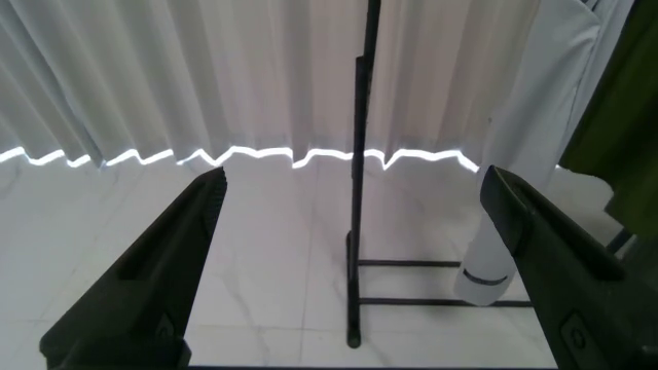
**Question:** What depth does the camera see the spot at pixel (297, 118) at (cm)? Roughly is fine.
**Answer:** 150 cm

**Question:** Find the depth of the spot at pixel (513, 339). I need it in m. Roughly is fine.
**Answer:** 0.98 m

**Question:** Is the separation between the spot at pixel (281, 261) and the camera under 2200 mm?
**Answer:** yes

